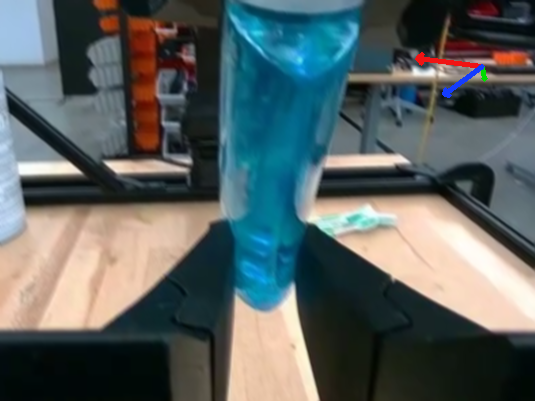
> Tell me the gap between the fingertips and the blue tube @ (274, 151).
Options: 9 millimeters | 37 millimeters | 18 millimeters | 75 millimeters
37 millimeters
